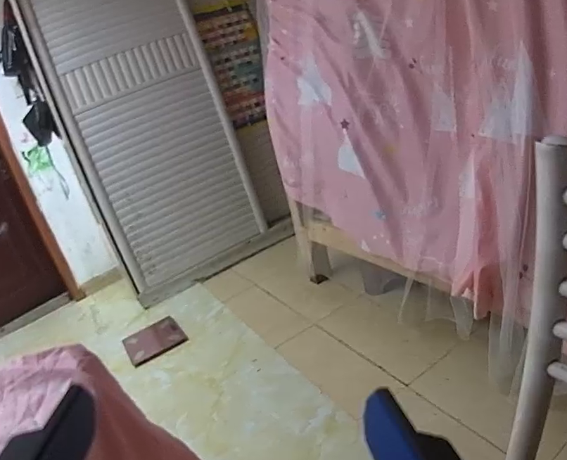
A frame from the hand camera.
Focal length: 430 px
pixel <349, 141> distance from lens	4.4 ft
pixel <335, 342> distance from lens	4.8 ft
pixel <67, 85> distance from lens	5.7 ft
